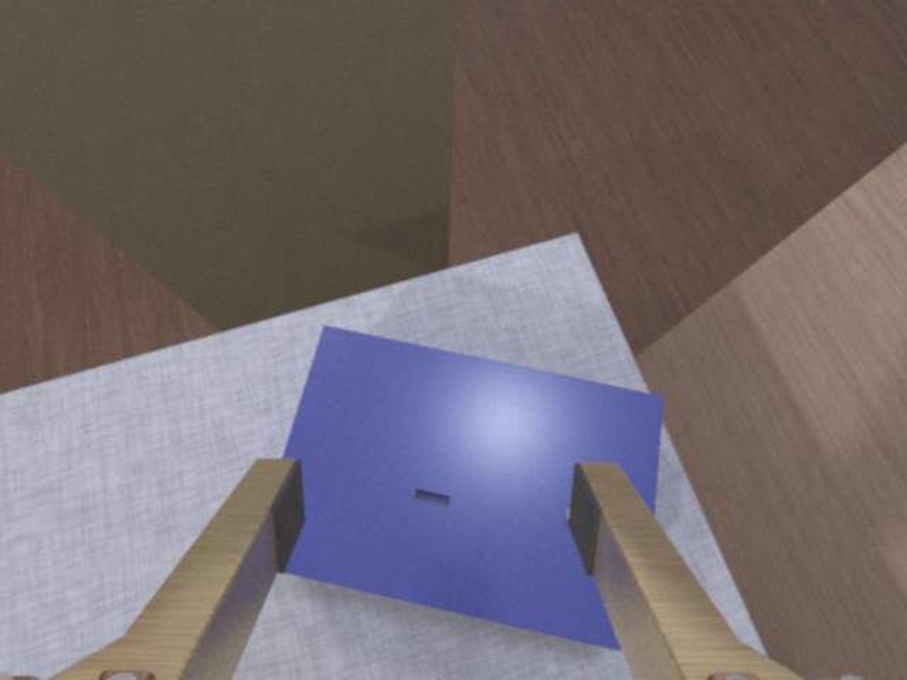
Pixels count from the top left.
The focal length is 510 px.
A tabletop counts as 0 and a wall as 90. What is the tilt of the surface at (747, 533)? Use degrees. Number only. 90
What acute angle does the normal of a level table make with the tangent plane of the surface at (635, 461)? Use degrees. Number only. 90
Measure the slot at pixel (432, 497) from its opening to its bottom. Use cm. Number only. 1
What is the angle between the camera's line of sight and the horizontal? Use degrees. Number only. 71
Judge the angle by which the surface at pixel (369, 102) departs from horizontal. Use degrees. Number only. 90
